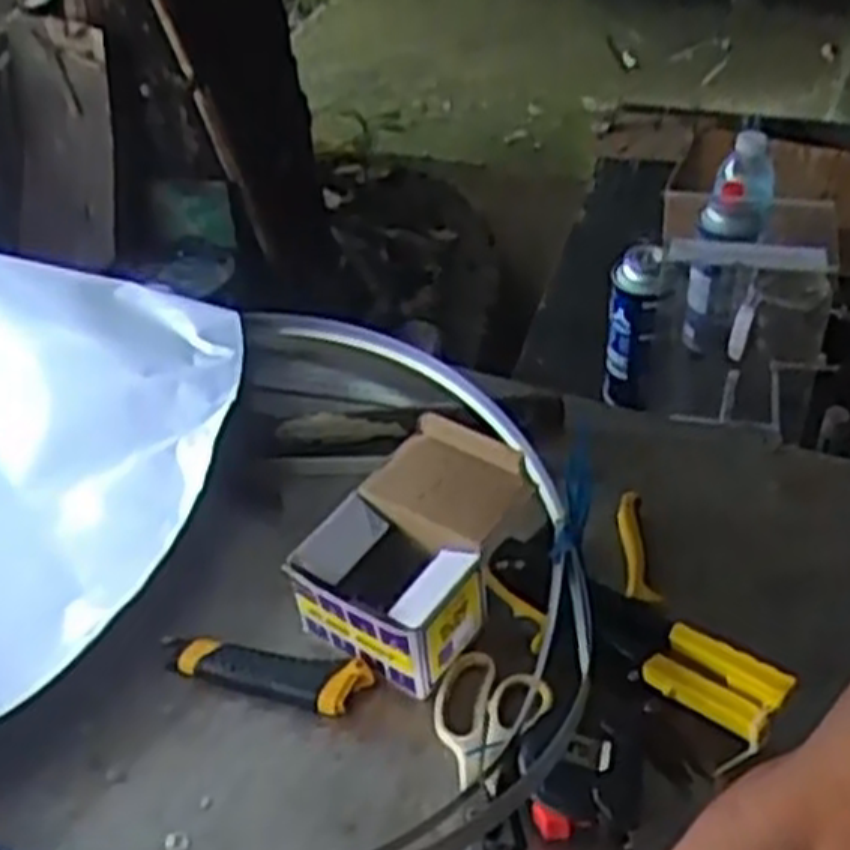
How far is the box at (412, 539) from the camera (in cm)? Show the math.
Opposite edges: (483, 435), (346, 654)
True size across the view ≈ 18.8 cm
Size in the image = √((483 − 346)² + (654 − 435)²) = 258 px
Focal length ≈ 1150 px
Distance from the camera = focal length × true size ÷ size in the image = 1150 × 18.8 ÷ 258 = 83.8 cm
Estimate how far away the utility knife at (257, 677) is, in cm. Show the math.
Opposite edges: (171, 655), (376, 684)
True size across the view ≈ 14.7 cm
Size in the image = √((376 − 171)² + (684 − 655)²) = 207 px
Distance from the camera = focal length × true size ÷ size in the image = 1150 × 14.7 ÷ 207 = 81.7 cm
